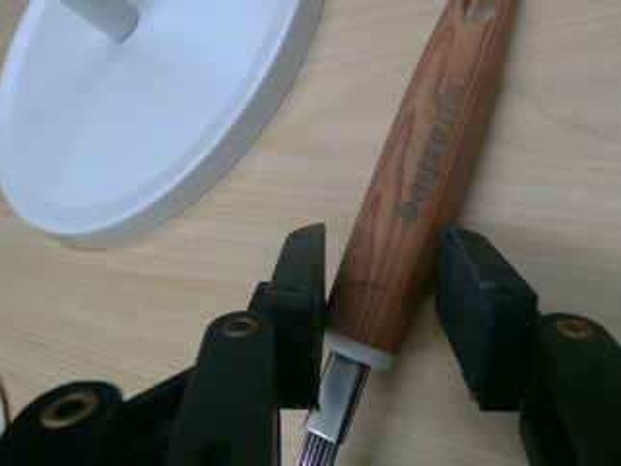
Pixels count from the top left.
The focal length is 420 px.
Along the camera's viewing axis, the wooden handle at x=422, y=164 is 9 cm out.
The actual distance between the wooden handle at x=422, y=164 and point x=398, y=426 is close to 7 cm.
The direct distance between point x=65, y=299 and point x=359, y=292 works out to 16 cm.
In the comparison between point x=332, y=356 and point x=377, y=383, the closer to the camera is point x=332, y=356.
